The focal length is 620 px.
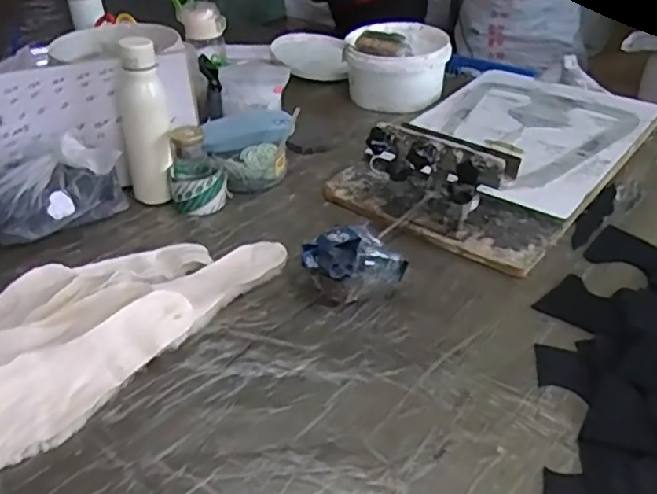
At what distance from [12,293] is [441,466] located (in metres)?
0.521

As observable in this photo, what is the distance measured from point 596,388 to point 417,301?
22.7 centimetres

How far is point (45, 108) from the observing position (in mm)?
916

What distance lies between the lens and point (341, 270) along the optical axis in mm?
714

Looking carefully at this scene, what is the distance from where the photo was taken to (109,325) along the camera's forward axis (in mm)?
679

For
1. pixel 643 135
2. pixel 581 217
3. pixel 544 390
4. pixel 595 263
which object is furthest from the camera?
pixel 643 135

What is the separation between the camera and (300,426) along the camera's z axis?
616 millimetres

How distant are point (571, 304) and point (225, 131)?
1.914 ft

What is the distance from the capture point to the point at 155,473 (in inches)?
22.50

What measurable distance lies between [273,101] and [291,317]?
432 millimetres

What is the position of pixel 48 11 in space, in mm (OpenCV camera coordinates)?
(-852, -715, 1892)

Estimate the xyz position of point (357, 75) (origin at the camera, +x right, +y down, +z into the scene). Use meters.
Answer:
(0.057, -0.332, 1.205)

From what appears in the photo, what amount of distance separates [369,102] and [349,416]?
758 mm

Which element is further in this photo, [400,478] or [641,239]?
[641,239]

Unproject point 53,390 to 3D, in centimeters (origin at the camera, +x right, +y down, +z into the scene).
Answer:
(-27.8, 14.5, 62.8)

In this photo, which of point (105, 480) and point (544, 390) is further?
point (544, 390)

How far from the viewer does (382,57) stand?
1.149 metres

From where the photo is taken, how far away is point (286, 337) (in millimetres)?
714

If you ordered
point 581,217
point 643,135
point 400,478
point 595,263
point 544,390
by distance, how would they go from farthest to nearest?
point 643,135, point 581,217, point 595,263, point 544,390, point 400,478

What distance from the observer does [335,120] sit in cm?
118.8

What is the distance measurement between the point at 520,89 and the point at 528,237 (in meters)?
0.483

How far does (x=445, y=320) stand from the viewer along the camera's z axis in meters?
0.737

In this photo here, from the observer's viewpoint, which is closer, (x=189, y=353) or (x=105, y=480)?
(x=105, y=480)
